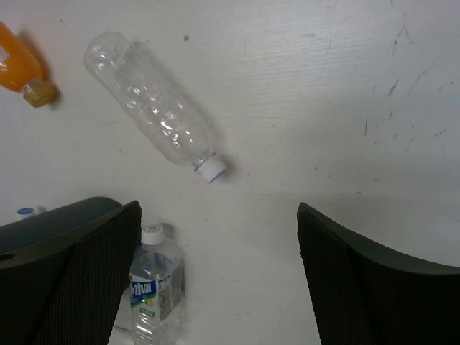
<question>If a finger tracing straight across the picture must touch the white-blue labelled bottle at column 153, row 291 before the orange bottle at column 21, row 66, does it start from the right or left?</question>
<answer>right</answer>
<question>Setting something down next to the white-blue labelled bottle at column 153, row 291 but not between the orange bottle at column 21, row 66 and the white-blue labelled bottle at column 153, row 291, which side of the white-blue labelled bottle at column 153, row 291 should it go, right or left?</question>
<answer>right</answer>
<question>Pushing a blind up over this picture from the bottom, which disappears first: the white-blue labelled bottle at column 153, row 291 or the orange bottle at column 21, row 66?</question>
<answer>the white-blue labelled bottle</answer>
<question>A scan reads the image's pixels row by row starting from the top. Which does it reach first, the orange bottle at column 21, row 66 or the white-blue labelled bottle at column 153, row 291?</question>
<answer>the orange bottle</answer>
